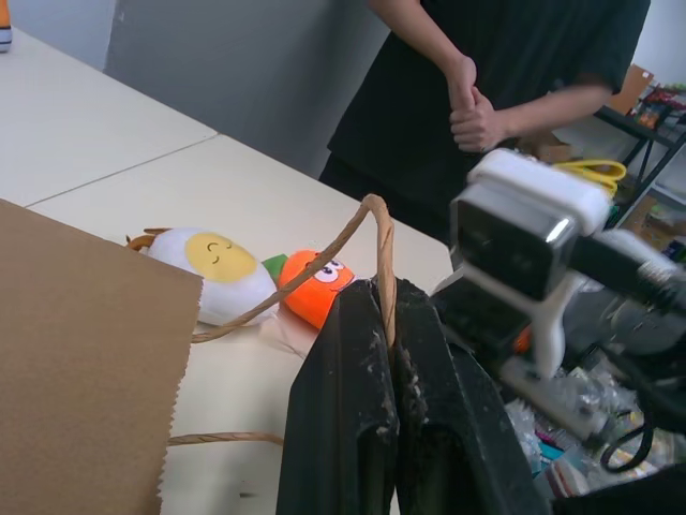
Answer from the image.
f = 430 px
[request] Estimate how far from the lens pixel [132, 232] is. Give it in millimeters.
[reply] about 346 millimeters
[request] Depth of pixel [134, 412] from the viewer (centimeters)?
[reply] about 10.2 centimeters
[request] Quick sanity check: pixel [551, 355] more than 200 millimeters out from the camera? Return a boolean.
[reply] false
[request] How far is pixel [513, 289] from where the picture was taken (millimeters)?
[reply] about 156 millimeters
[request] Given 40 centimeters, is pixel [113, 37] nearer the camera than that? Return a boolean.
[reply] false
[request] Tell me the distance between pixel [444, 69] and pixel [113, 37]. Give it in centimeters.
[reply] about 67.5 centimeters
